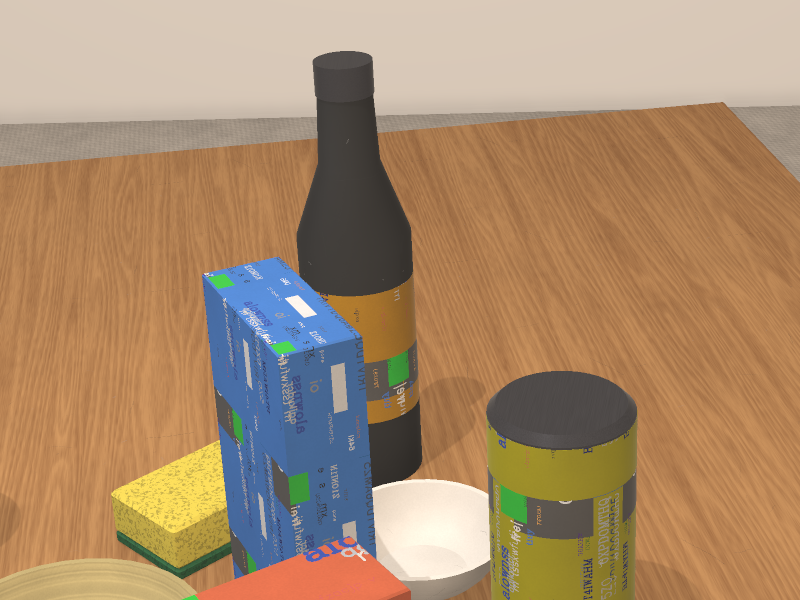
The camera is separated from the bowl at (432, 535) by 33.8 inches.
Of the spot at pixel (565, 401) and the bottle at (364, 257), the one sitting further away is the bottle at (364, 257).
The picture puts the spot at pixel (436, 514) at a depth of 33.9 inches.
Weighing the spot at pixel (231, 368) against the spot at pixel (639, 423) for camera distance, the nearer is the spot at pixel (231, 368).
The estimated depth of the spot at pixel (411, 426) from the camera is 36.0 inches.
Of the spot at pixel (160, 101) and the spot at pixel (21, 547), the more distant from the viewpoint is the spot at pixel (160, 101).
